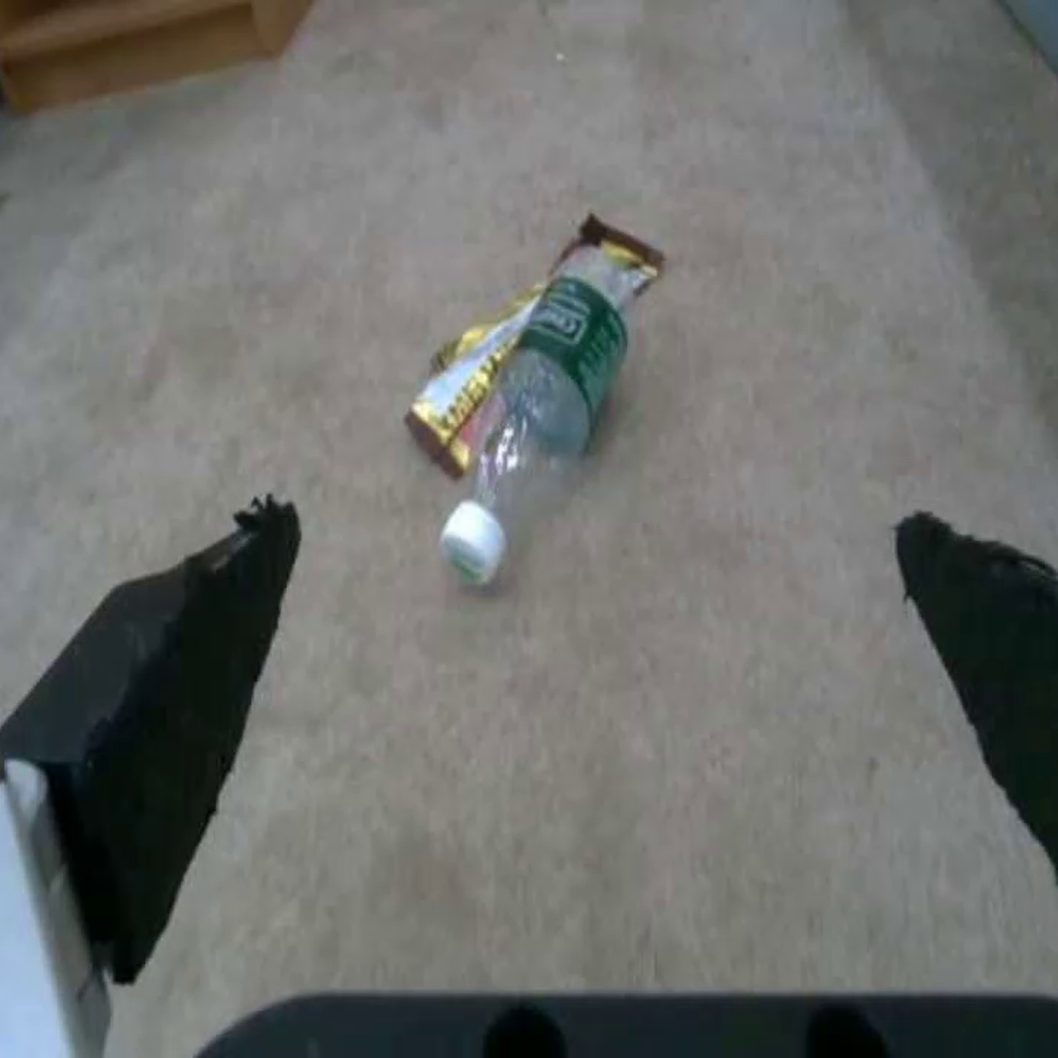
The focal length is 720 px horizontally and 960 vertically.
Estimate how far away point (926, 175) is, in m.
0.534
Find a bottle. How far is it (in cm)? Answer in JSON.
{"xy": [541, 412], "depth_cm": 39.9}
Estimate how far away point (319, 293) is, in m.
0.602
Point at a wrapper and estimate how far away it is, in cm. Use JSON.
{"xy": [463, 396], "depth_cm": 46.1}
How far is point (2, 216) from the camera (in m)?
0.820
